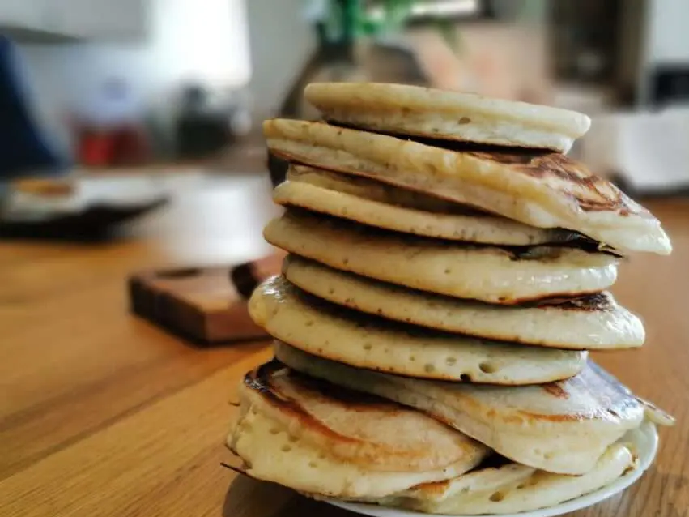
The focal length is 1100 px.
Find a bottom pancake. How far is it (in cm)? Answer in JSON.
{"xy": [511, 410], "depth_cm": 33.2}
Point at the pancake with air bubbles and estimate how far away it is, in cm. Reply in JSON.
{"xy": [479, 179], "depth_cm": 32.0}
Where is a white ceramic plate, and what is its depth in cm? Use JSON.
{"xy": [577, 504], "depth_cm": 33.6}
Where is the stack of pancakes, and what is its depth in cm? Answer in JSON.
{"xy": [443, 306], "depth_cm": 32.8}
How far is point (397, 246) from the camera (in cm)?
33.1
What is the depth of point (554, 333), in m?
0.330
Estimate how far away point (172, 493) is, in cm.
36.8
